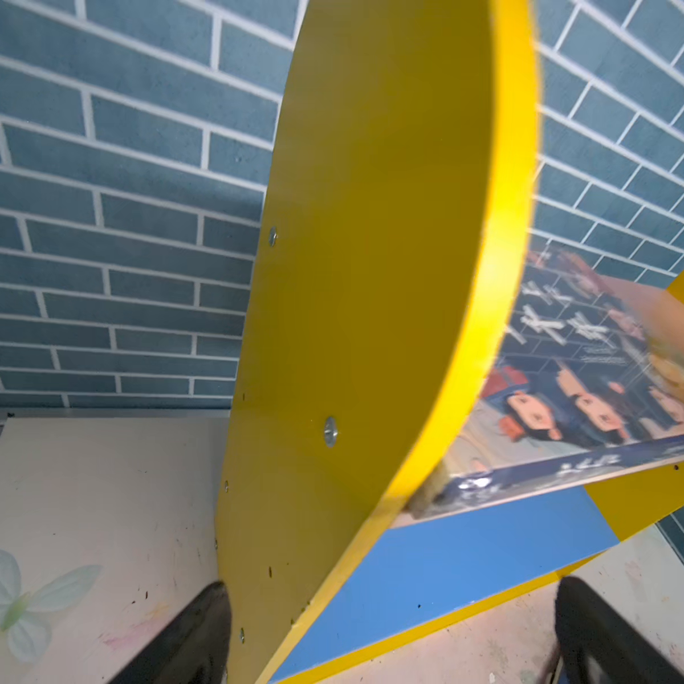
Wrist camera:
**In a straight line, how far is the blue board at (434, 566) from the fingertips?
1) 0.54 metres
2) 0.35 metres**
2) 0.35 metres

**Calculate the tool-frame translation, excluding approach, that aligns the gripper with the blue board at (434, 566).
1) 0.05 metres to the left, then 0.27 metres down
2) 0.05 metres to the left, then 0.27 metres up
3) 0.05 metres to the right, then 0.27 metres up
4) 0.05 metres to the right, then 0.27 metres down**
4) 0.05 metres to the right, then 0.27 metres down

